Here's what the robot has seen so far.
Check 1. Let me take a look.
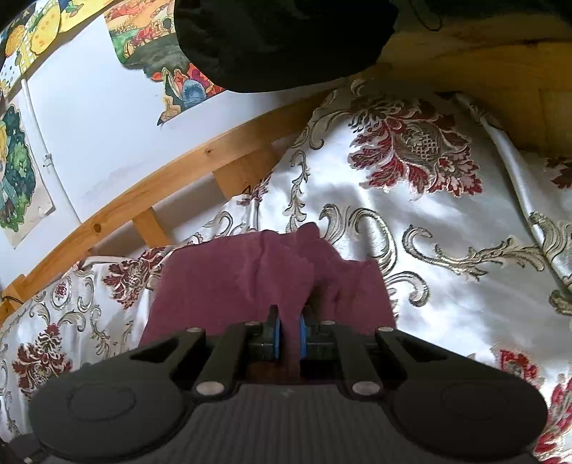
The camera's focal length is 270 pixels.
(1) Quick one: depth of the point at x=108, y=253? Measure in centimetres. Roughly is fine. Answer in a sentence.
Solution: From the viewpoint of this photo, the point at x=108, y=253 is 48 centimeters away.
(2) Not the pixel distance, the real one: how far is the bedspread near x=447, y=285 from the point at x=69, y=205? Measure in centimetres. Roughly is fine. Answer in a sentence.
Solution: The distance separating the bedspread near x=447, y=285 and the point at x=69, y=205 is roughly 72 centimeters.
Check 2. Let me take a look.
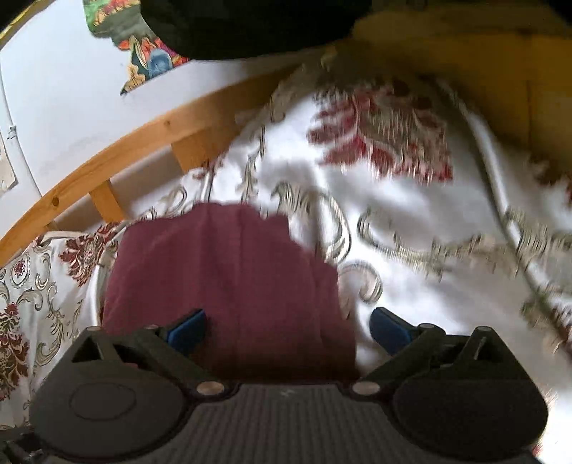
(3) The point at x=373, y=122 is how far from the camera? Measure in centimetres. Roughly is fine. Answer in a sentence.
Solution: From the viewpoint of this photo, the point at x=373, y=122 is 23 centimeters away.
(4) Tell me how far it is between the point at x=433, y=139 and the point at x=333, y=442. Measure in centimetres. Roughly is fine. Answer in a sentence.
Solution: distance from the point at x=433, y=139 to the point at x=333, y=442 is roughly 26 centimeters
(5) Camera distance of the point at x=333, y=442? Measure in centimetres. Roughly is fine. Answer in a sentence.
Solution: Looking through the camera, the point at x=333, y=442 is about 4 centimeters away.
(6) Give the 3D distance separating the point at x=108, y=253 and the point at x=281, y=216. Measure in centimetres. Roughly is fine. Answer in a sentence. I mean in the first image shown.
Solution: The 3D distance between the point at x=108, y=253 and the point at x=281, y=216 comes to 42 centimeters.
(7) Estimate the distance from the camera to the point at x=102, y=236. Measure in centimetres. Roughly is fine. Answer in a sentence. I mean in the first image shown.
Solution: The point at x=102, y=236 has a depth from the camera of 45 centimeters.
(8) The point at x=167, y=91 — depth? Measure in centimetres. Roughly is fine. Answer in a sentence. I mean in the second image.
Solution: Along the camera's viewing axis, the point at x=167, y=91 is 40 centimeters out.
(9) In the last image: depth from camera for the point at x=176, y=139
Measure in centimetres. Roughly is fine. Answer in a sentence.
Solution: The point at x=176, y=139 sits 39 centimeters from the camera.
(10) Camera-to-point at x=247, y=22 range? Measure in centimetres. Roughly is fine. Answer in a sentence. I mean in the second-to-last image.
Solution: The point at x=247, y=22 sits 17 centimeters from the camera.
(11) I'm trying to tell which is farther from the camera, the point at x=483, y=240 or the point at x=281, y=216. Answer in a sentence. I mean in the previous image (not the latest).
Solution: Of the point at x=483, y=240 and the point at x=281, y=216, the more remote from the camera is the point at x=281, y=216.
